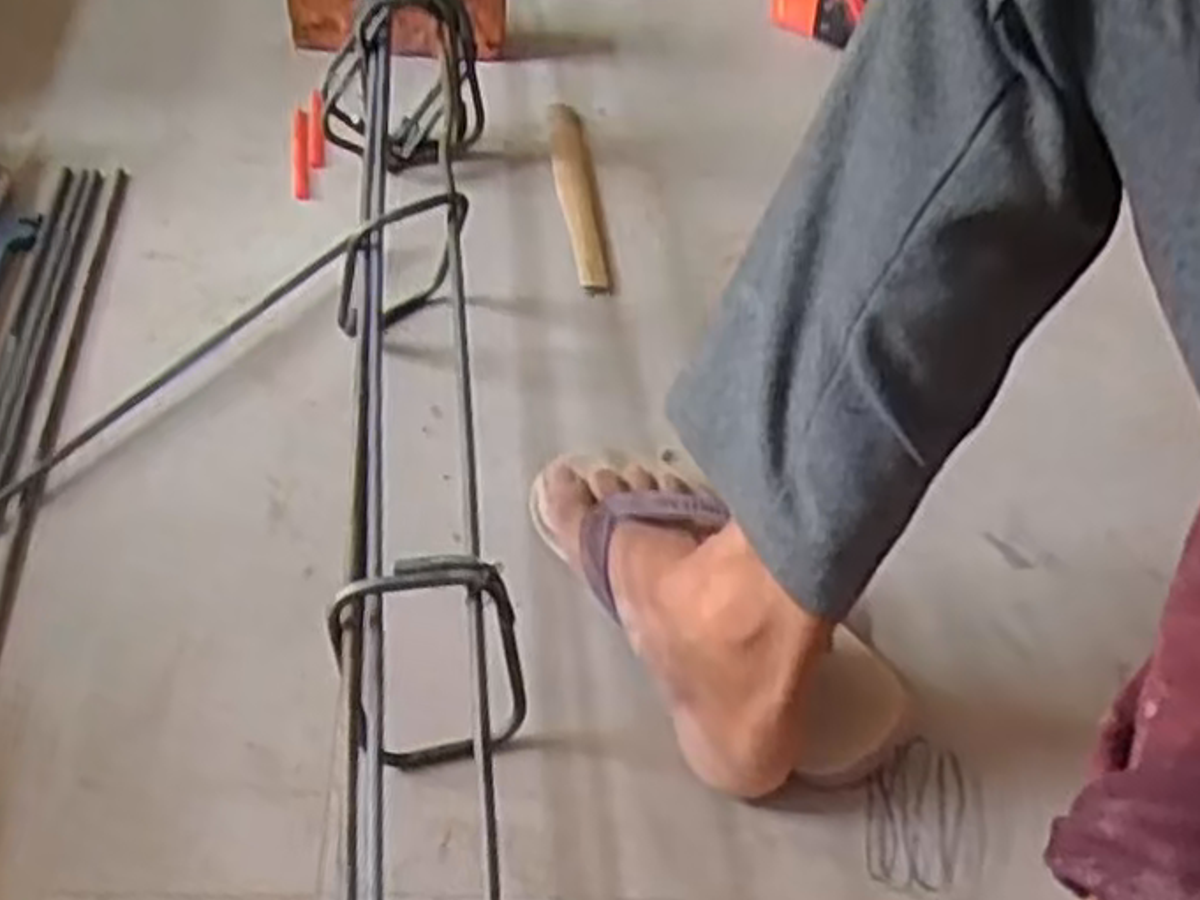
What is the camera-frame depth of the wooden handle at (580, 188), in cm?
98.1
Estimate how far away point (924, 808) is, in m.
0.629
